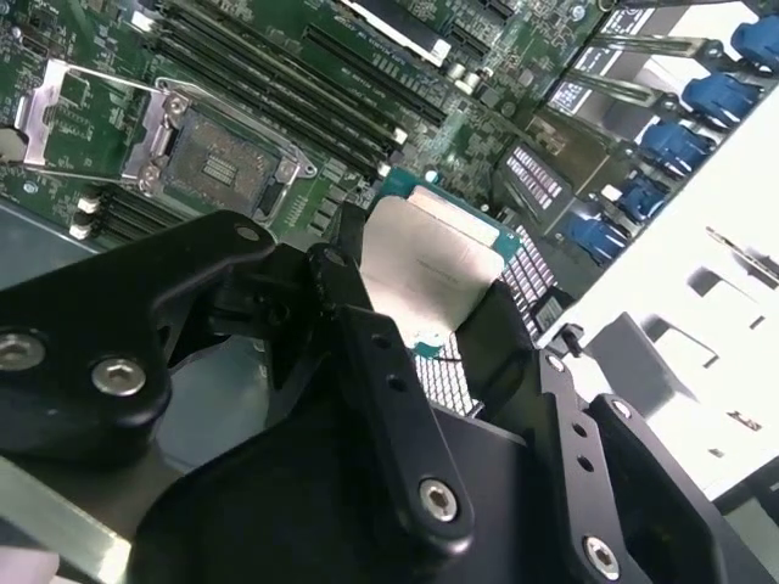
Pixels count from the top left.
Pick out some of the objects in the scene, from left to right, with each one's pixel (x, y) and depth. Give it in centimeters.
- green motherboard: [122, 121]; 28.5 cm
- metal CPU socket: [208, 161]; 29.4 cm
- black memory slot: [261, 105]; 27.9 cm
- black memory slot: [261, 80]; 27.3 cm
- black memory slot: [285, 79]; 27.3 cm
- black memory slot: [301, 73]; 27.2 cm
- black memory slot: [432, 114]; 27.4 cm
- black memory slot: [470, 44]; 25.7 cm
- blue plastic connector: [603, 241]; 18.7 cm
- blue plastic connector: [643, 197]; 18.3 cm
- blue plastic connector: [672, 145]; 17.0 cm
- blue plastic connector: [722, 97]; 16.1 cm

